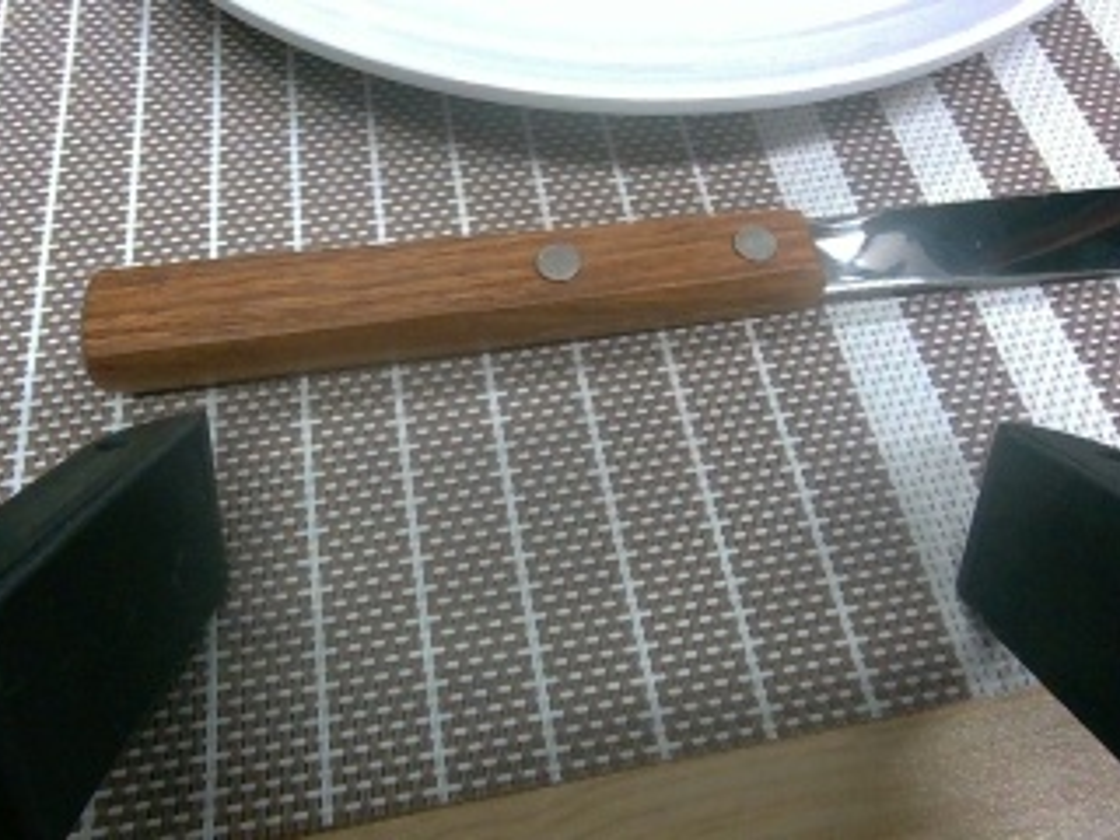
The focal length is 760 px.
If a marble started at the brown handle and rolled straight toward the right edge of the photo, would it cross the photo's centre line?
Yes
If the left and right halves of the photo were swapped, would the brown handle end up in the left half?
No
